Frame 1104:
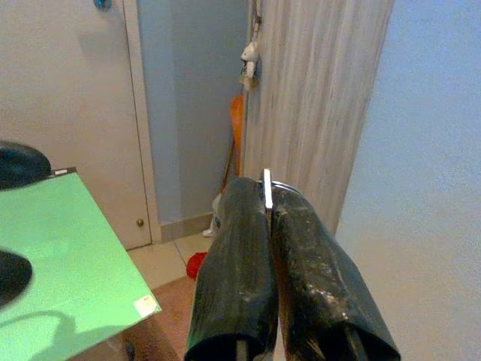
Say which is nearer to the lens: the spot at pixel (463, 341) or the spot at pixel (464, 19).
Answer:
The closer one is the spot at pixel (464, 19).
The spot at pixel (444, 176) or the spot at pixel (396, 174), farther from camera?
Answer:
The spot at pixel (396, 174), I'd say.
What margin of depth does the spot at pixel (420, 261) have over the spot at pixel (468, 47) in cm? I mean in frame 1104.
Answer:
The spot at pixel (420, 261) sits 7.4 centimeters further back.
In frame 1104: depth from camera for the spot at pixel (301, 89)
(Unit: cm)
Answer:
Estimated at 64.8 centimeters.
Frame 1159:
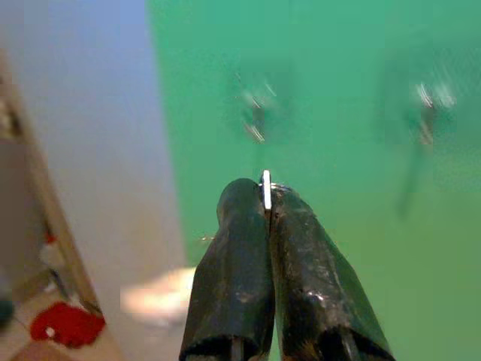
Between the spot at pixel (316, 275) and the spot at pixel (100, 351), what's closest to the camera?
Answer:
Looks like the spot at pixel (316, 275).
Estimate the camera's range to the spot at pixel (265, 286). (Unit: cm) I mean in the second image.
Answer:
Somewhere near 5.9 centimeters.
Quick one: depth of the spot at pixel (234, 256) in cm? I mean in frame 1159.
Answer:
Depth: 6.3 centimeters.
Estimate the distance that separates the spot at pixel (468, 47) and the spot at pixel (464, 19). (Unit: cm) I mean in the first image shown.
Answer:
Approximately 2.3 centimeters.
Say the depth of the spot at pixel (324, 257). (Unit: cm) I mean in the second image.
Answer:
The depth is 6.3 centimeters.
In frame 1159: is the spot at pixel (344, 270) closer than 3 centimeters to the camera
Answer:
No
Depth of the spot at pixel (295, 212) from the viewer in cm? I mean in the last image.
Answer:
I'd say 7.6 centimeters.
